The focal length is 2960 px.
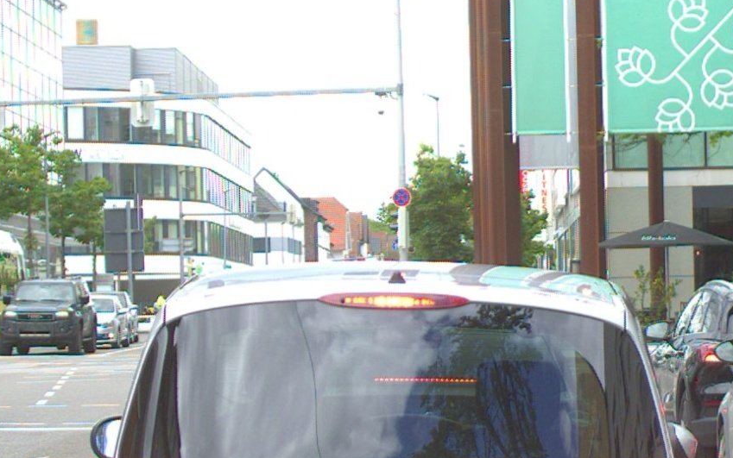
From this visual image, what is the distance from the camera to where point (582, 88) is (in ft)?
213

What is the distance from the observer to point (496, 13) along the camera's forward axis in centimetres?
7878

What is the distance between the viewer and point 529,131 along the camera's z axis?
213 feet

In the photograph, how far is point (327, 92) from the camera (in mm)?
65431

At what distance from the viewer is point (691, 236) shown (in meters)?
74.6

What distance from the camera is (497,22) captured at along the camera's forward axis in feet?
258

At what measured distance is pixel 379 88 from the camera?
215 feet

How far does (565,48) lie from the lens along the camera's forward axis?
213ft

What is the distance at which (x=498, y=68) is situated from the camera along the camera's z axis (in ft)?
258
